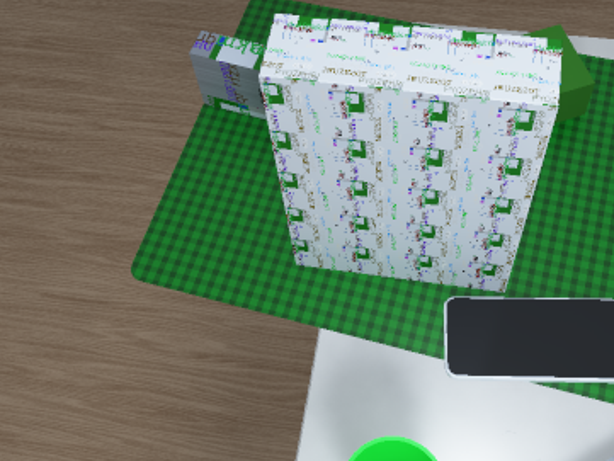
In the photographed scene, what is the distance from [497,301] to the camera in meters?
0.756

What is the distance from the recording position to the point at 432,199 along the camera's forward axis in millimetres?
652

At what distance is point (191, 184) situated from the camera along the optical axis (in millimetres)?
849

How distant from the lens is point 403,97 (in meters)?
0.549

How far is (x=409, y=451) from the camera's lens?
0.631 meters

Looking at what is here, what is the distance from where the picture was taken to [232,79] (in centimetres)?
83.6

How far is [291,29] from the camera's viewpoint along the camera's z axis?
573mm

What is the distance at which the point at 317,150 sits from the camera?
0.622 meters
